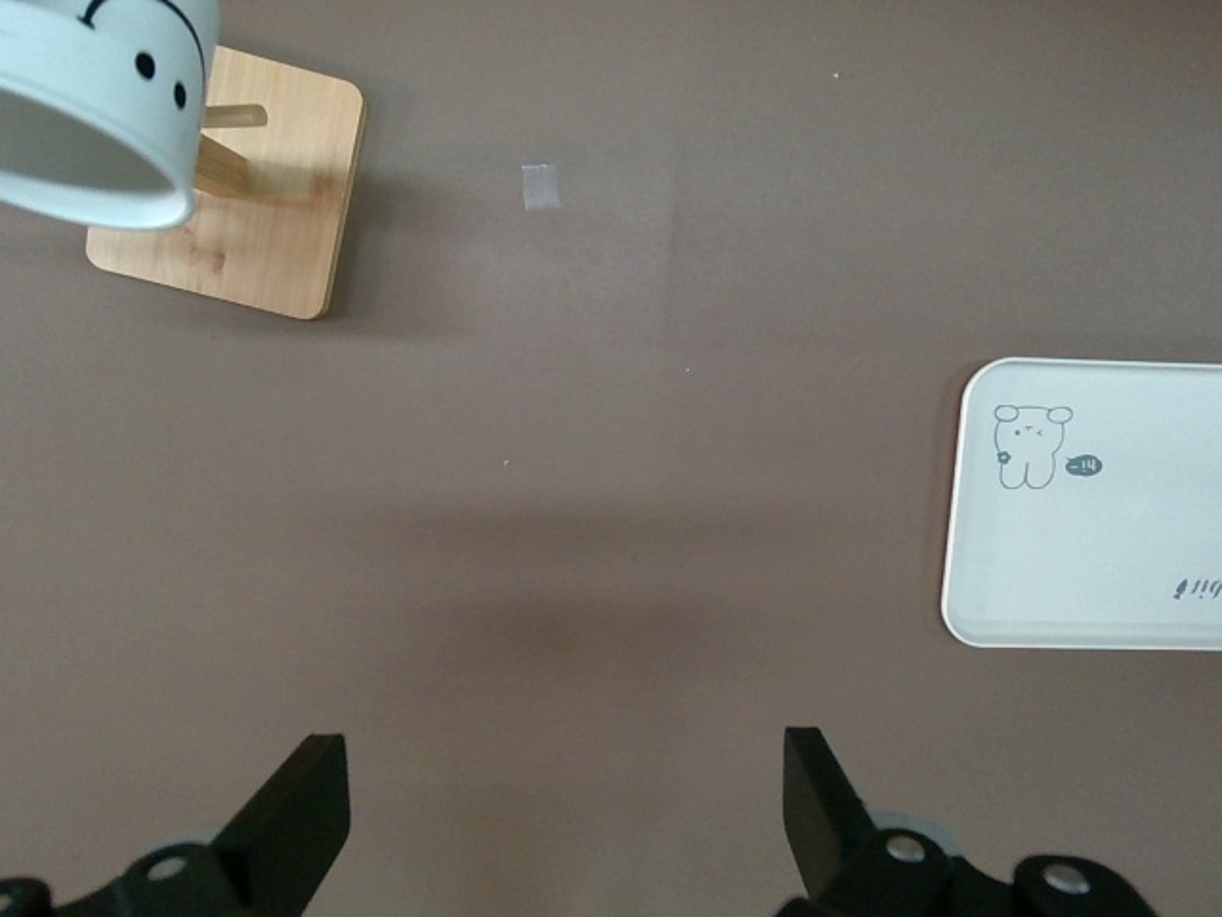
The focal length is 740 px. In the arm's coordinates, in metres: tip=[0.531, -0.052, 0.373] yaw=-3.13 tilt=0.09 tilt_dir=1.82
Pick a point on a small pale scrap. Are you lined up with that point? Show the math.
Small pale scrap: at (541, 180)
Spot straight below the gripper: (591, 464)
Offset right in the image ≈ -0.030 m
Offset up in the image ≈ 0.197 m
Image right, in the arm's axes = (cos(yaw), sin(yaw)) = (cos(-3.13), sin(-3.13)) = (-1.000, -0.012)
Image up, in the arm's axes = (-sin(yaw), cos(yaw)) = (0.012, -1.000)
Move = offset right × image right + offset up × image up = -0.030 × (-1.000, -0.012) + 0.197 × (0.012, -1.000) = (0.032, -0.197) m
New position = tip + move = (0.531, -0.052) + (0.032, -0.197) = (0.563, -0.249) m
Distance to move = √(0.032² + (-0.197)²) = 0.200 m
Lined up (within 0.02 m)? 0.200 ≥ 0.02, so no
